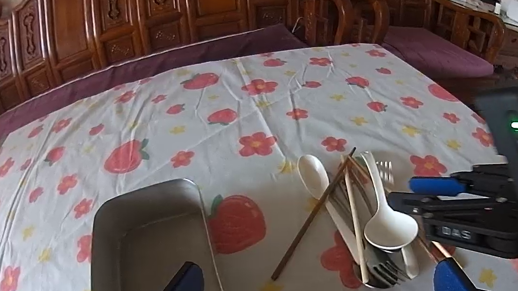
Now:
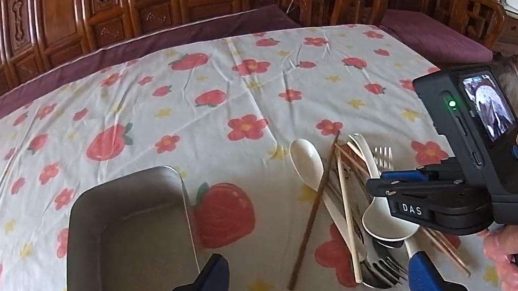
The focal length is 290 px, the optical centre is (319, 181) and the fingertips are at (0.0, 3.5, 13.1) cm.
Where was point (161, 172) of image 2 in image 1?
[179, 184]
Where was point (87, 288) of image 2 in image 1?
[108, 290]
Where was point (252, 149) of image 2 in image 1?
[263, 164]
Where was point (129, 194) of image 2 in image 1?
[148, 204]
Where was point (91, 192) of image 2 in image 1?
[111, 202]
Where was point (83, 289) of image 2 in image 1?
[104, 290]
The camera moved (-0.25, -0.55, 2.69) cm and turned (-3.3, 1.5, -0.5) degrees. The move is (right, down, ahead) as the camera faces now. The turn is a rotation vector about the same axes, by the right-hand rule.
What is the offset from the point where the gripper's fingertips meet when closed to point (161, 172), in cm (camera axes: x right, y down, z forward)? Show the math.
Same point in image 1: (179, 184)
Lens distortion: too large to triangulate
Depth by eye ~ 24.1 cm
Right of the camera ~ -14.7 cm
Down from the camera ~ -0.9 cm
Offset = (right, down, depth) - fingertips = (-14.7, -0.9, 24.1) - (0.0, 3.5, 13.1) = (-14.7, -4.4, 11.0) cm
Between the fingers? no
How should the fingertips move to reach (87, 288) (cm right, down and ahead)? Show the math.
Same point in image 1: (108, 290)
Lens distortion: too large to triangulate
Depth by eye ~ 18.0 cm
Right of the camera ~ -20.4 cm
Down from the camera ~ 9.4 cm
Offset = (right, down, depth) - fingertips = (-20.4, 9.4, 18.0) - (0.0, 3.5, 13.1) = (-20.4, 5.9, 4.9) cm
Between the fingers? no
